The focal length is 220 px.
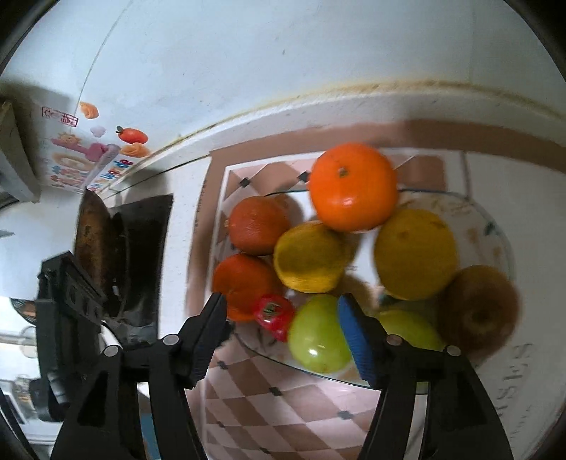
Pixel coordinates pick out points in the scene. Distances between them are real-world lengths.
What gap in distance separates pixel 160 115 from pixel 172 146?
0.090 m

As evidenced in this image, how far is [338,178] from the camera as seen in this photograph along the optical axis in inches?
4.98

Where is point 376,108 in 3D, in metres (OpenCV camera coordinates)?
(0.090, -0.128, 0.170)

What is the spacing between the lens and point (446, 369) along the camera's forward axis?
5.2 centimetres

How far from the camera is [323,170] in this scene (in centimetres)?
13.5

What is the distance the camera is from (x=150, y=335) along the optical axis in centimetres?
34.4

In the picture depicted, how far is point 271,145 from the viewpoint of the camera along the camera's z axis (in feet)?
0.830

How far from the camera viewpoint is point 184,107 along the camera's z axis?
21.1 cm

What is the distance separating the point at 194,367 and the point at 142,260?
0.403 m

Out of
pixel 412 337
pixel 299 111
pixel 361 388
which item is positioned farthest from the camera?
pixel 299 111

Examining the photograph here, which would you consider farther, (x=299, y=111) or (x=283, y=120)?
(x=283, y=120)

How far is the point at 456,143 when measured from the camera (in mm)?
146

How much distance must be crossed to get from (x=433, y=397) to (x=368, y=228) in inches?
4.27

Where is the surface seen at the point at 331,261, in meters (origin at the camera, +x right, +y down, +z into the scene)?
(0.034, 0.014, 0.148)

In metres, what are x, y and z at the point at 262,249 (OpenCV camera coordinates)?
(-0.017, 0.007, 0.185)

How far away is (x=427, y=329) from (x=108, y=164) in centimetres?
61.9

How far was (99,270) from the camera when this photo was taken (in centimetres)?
26.1

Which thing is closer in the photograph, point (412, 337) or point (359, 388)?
point (412, 337)

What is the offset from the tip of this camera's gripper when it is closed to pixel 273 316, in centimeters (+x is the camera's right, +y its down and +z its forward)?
(-0.8, 1.9, 2.5)

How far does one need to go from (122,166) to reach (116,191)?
0.247m

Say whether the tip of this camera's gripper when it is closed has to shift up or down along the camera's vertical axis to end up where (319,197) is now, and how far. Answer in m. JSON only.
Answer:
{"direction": "up", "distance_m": 0.064}

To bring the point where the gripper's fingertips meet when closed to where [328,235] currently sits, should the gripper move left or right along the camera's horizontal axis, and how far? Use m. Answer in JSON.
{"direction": "right", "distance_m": 0.030}

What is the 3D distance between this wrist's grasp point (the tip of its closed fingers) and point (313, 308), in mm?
32

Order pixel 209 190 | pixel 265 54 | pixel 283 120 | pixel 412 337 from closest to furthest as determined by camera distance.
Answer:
pixel 412 337, pixel 265 54, pixel 283 120, pixel 209 190

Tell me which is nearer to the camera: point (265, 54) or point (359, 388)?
point (265, 54)

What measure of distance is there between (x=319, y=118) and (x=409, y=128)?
9.6cm

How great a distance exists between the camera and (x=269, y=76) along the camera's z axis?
6.44 inches
